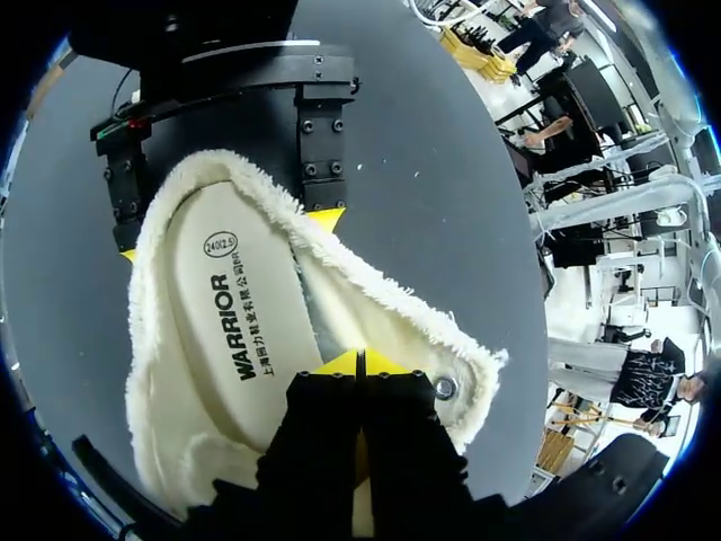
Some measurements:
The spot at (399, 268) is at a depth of 15 cm.
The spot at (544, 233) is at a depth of 88 cm.
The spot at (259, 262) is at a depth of 10 cm.
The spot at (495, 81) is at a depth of 152 cm.
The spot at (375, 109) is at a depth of 16 cm.
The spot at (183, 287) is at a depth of 8 cm.
